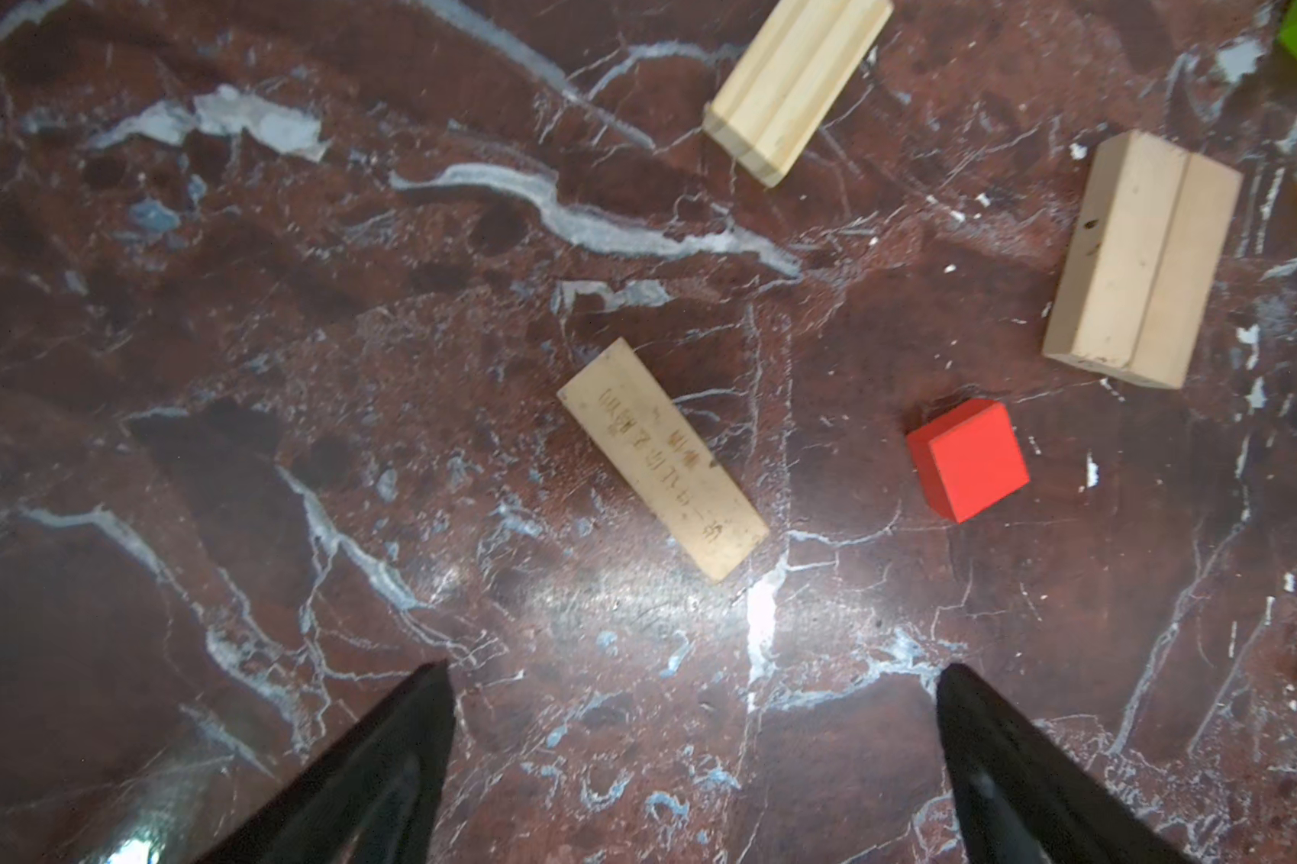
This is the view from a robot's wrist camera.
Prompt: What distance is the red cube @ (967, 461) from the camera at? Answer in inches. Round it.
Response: 7

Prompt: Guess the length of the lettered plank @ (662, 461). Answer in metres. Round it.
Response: 0.08

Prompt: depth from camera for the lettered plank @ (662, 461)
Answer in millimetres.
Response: 158

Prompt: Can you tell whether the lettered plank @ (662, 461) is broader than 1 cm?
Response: Yes.

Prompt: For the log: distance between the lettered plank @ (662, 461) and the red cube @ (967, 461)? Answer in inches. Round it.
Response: 4

